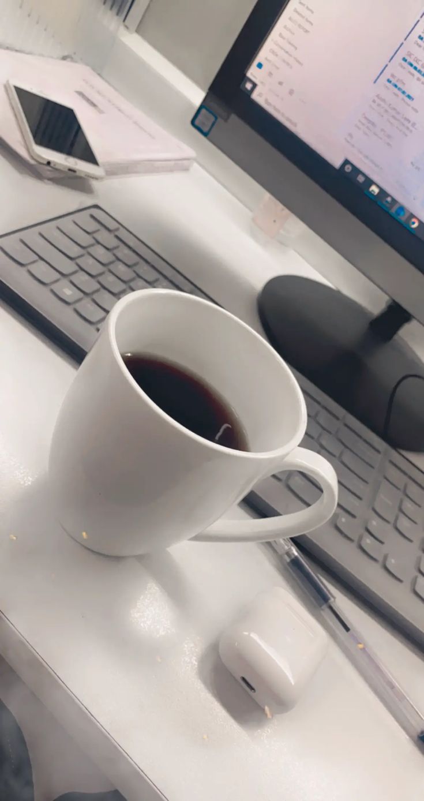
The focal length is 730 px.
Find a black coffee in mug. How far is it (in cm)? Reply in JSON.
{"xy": [186, 400], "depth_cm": 31.1}
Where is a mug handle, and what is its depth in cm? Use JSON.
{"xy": [287, 520], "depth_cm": 29.6}
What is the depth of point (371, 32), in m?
0.47
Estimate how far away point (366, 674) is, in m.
0.34
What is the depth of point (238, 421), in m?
0.32
